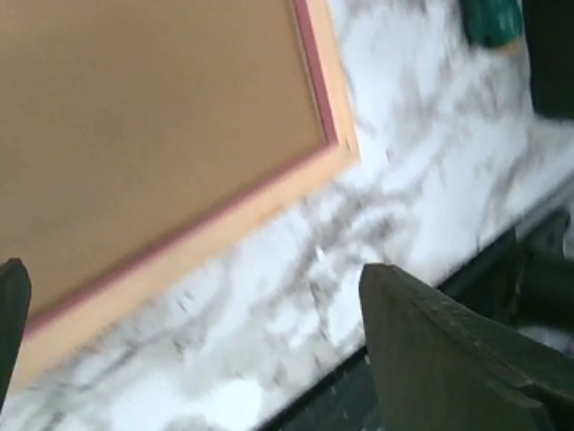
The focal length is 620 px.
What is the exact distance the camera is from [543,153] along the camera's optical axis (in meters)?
0.553

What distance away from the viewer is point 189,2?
0.252m

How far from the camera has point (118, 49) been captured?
23.1 centimetres

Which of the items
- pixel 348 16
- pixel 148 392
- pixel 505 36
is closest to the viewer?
pixel 148 392

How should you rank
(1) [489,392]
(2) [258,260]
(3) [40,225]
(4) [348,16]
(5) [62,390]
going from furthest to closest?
(4) [348,16] > (2) [258,260] > (5) [62,390] > (3) [40,225] > (1) [489,392]

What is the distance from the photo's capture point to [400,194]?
0.402 m

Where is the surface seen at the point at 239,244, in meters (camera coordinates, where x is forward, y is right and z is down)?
(0.305, -0.024, 0.014)

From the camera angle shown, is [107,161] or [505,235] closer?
[107,161]

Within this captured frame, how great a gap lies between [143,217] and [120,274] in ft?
0.084

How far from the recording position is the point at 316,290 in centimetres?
35.2

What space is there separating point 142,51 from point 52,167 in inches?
2.34

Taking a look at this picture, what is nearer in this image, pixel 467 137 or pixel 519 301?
pixel 467 137

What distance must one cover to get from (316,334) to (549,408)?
0.951 feet

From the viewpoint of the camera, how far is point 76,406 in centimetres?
24.7

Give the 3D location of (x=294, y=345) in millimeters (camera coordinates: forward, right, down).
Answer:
(344, 4, 72)

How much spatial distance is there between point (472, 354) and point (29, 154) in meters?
0.171

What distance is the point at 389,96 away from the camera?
381 mm

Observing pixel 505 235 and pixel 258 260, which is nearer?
pixel 258 260

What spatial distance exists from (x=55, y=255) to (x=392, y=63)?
24.1 centimetres

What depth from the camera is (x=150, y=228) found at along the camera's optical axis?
0.251 m

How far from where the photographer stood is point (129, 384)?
26.6 cm

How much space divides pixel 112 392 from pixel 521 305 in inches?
14.28

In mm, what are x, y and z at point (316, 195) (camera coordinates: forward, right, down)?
(342, 16, -11)
